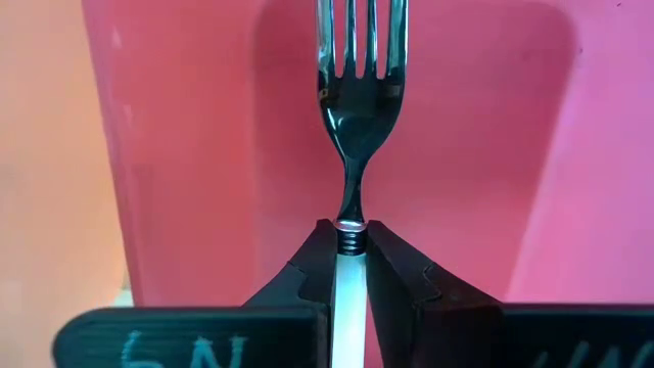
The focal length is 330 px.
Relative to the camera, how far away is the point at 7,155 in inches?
5.04

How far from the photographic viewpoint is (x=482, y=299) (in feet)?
0.20

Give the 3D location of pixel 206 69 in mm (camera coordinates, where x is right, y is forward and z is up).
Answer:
(-42, 115, 39)

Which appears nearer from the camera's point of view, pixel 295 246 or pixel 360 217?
pixel 360 217

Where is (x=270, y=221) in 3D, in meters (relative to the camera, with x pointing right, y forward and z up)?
(-0.023, 0.133, -0.017)

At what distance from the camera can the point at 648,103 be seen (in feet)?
0.37

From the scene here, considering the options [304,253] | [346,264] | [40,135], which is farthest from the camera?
[40,135]

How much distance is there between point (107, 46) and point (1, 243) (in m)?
0.10

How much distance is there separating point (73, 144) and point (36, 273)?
67mm

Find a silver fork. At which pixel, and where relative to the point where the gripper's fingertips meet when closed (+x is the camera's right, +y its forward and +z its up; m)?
[355,113], offset (-0.002, -0.014, 0.037)

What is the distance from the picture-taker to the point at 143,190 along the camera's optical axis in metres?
0.13

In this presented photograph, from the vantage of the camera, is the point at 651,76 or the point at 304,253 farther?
the point at 651,76

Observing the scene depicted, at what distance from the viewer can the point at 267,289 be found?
6.3 cm

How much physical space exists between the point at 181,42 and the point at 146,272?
0.318 ft

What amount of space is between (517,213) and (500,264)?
23 millimetres

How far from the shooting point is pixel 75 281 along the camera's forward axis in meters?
0.15

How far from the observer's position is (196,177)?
128 millimetres

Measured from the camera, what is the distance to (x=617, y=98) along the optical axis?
11.3 cm
